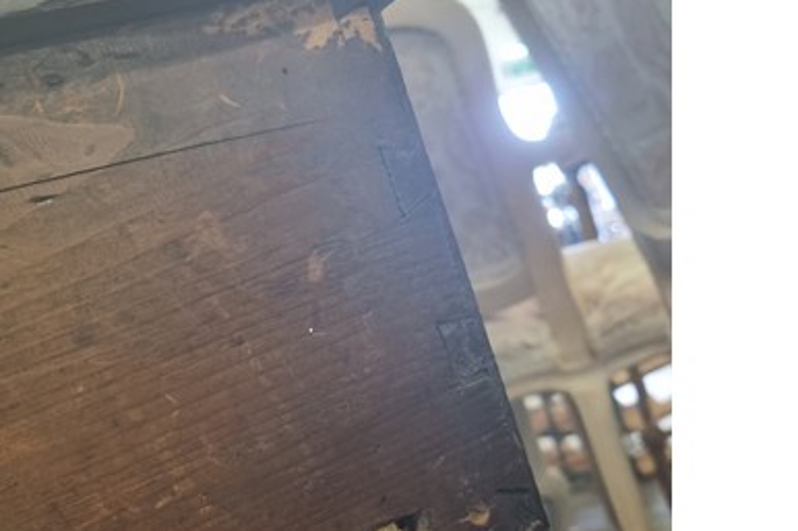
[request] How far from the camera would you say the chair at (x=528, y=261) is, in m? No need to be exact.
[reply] Looks like 2.1m.
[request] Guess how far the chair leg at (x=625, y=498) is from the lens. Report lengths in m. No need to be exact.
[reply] The depth is 2.0m.
